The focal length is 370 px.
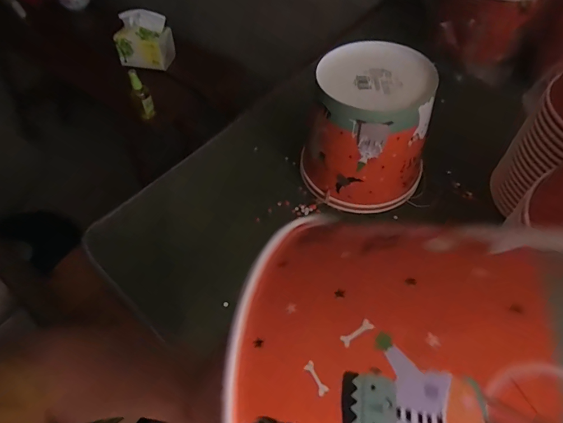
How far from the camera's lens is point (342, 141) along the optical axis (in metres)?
0.409

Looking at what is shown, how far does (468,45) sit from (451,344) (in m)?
0.620

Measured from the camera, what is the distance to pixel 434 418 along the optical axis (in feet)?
0.369

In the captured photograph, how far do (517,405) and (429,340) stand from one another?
2.8 centimetres

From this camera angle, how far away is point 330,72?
1.376 ft

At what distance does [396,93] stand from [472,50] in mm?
302

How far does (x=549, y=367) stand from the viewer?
0.106 meters

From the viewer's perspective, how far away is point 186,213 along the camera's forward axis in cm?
51.6

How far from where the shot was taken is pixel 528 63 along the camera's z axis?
59.7 centimetres

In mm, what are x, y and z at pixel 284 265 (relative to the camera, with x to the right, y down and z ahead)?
(1, 24, 168)

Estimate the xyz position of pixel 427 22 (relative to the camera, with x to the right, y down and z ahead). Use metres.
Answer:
(0.253, -0.328, 0.644)

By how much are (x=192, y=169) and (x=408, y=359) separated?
44.9 cm

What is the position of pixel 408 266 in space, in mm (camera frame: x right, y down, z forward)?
(49, 21, 141)

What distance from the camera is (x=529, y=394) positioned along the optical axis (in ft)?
0.344

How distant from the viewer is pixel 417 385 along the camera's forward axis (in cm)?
11.7

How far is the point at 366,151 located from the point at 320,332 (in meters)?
0.302

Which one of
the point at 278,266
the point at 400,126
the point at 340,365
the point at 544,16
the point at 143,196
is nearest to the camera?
the point at 340,365

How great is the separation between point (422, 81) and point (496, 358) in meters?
0.354

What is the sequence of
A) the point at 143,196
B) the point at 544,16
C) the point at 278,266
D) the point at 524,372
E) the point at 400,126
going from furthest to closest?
the point at 544,16 → the point at 143,196 → the point at 400,126 → the point at 278,266 → the point at 524,372

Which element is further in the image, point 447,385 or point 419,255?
point 419,255

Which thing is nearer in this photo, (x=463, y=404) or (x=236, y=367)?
(x=463, y=404)

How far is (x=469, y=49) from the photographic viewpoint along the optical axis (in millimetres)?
600

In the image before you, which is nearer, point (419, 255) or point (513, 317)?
point (513, 317)
